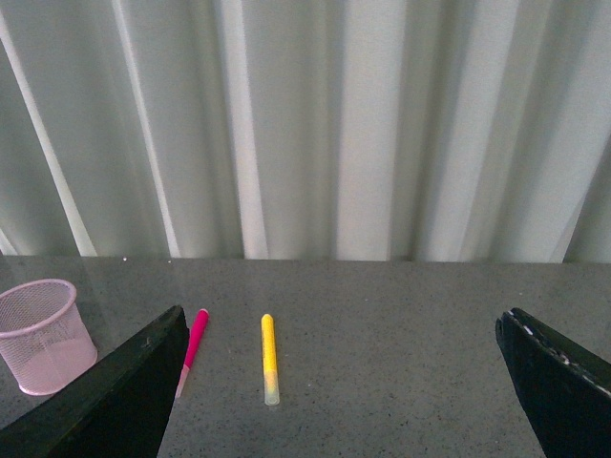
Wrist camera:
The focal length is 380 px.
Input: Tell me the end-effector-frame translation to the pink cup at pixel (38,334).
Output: left: 27.6 cm, then down: 20.6 cm, then forward: 19.8 cm
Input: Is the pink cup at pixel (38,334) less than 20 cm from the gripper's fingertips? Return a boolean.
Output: false
